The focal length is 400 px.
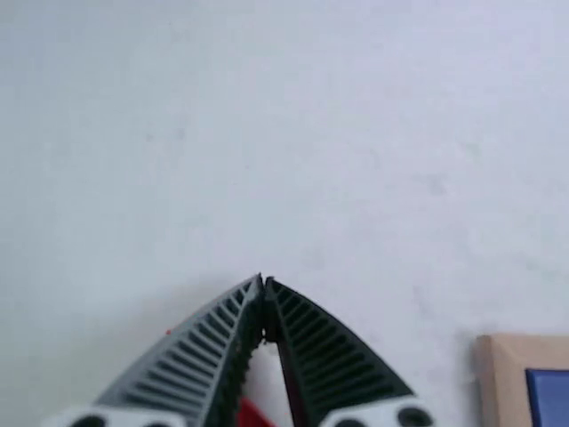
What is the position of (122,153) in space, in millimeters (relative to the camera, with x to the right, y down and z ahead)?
(-62, -24, 155)

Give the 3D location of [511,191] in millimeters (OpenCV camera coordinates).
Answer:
(88, -9, 156)

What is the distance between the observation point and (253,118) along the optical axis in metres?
0.163

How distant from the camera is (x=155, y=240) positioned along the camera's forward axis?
14.4 cm

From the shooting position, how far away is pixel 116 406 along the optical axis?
77 mm

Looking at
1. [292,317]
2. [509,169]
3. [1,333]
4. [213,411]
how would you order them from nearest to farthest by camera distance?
[213,411] → [292,317] → [1,333] → [509,169]

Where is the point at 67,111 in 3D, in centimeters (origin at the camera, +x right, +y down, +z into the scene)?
(-8.7, -4.1, 16.1)

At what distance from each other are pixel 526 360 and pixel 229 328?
0.095 meters

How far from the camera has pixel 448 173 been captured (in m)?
0.158

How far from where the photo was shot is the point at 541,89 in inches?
6.80

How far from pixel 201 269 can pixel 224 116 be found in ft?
0.206

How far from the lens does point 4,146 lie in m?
0.155

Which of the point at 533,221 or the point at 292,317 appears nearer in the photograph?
the point at 292,317

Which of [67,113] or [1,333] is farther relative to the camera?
[67,113]

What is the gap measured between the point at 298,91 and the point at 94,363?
0.413 feet

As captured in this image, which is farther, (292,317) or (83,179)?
(83,179)

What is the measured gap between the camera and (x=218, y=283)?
0.457 feet

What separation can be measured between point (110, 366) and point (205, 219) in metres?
0.057

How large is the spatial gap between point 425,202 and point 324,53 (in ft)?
0.257

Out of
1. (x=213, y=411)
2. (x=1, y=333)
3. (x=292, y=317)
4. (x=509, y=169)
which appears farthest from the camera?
(x=509, y=169)

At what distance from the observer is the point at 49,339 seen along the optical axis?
0.429 ft

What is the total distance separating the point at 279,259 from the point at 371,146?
0.195ft

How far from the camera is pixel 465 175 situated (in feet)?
0.518
